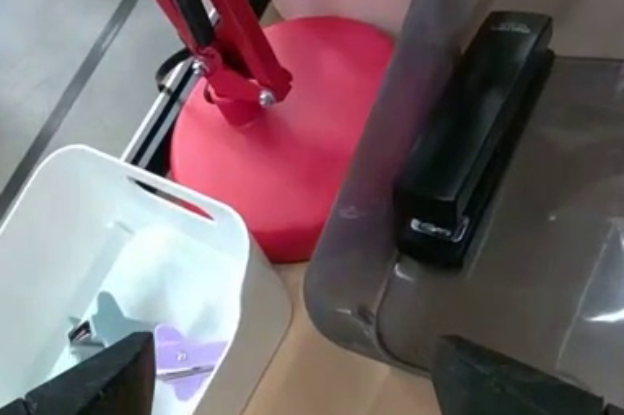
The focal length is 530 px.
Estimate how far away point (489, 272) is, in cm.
24.7
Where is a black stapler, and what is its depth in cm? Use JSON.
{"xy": [447, 181], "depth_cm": 21.2}
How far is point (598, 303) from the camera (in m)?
0.226
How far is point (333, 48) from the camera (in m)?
0.296
